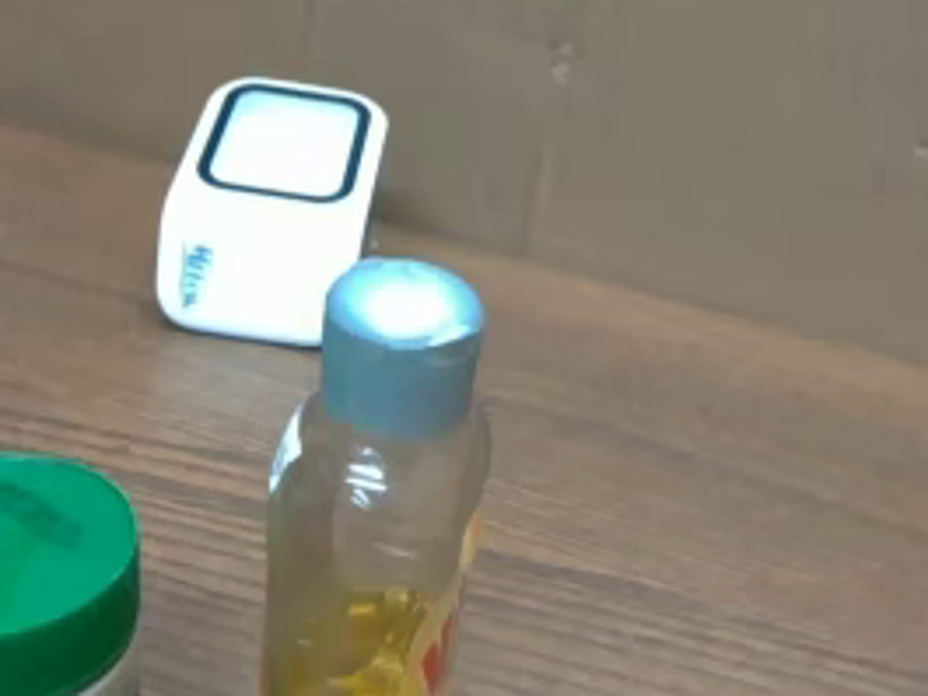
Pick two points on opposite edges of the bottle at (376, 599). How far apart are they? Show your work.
Physical span ≈ 3.8 cm
Endpoints: (270, 584), (453, 611)
Span in the image = sqrt((453 - 270)^2 + (611 - 584)^2) = 185 px
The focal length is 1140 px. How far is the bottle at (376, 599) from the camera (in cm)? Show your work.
Distance = focal length * physical span / span in the image = 1140 * 3.8 / 185 = 23.4 cm
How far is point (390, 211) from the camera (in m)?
0.680
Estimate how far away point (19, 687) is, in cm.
23.6
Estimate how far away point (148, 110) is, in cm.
70.8
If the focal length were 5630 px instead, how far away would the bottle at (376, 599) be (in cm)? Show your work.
Distance = focal length * physical span / span in the image = 5630 * 3.8 / 185 = 115.6 cm
